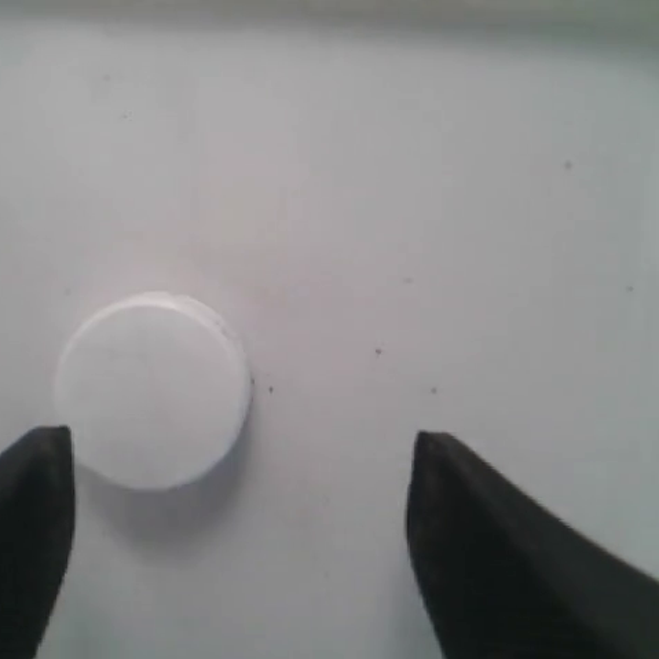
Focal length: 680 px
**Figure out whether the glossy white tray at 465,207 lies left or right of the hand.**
right

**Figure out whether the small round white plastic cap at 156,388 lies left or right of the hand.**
left

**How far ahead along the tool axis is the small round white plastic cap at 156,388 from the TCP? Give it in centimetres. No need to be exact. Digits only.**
3

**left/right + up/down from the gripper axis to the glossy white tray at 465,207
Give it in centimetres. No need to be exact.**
right 5, up 4

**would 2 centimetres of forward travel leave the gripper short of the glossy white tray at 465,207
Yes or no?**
yes

